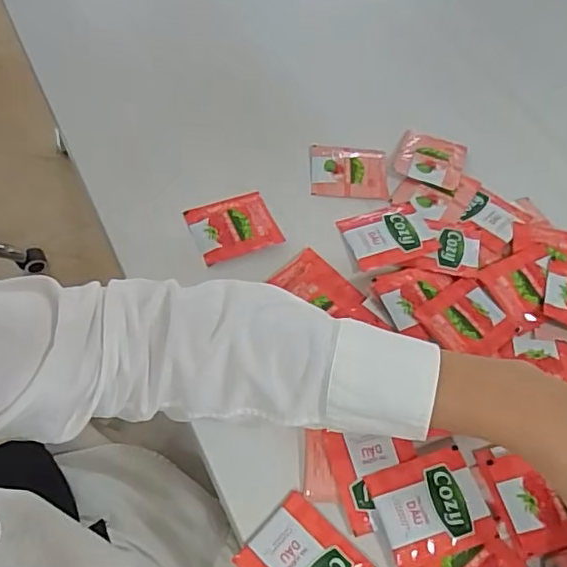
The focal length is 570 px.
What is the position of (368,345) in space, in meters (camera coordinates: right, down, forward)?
(0.049, 0.036, 0.336)

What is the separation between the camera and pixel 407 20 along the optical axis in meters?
1.240

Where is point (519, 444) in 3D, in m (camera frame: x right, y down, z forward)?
(0.124, 0.085, 0.307)

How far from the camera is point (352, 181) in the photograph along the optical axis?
570 mm

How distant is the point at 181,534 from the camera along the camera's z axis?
0.443 metres

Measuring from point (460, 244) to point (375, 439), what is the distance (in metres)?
0.206

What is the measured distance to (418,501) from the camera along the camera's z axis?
397mm

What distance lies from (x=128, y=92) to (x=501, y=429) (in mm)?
1507

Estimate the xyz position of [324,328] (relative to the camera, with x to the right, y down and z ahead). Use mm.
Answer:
(24, 27, 338)

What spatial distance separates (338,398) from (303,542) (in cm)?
12.4

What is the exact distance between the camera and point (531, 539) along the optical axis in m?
0.395

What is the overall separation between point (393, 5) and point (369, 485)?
3.603ft

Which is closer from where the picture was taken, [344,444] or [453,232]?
[344,444]

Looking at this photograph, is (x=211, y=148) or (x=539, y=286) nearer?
(x=539, y=286)

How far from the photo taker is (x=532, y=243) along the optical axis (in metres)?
0.534

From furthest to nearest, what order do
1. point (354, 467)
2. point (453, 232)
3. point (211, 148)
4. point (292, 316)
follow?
point (211, 148) > point (453, 232) > point (354, 467) > point (292, 316)

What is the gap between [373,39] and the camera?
1.374m

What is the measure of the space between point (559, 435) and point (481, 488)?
13.3 cm

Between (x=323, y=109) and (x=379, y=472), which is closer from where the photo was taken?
(x=379, y=472)

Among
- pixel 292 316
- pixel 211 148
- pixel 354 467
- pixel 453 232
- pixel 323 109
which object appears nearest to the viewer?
pixel 292 316

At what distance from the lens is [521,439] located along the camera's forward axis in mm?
306

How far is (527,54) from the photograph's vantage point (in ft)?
4.479

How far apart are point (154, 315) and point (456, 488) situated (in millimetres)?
244
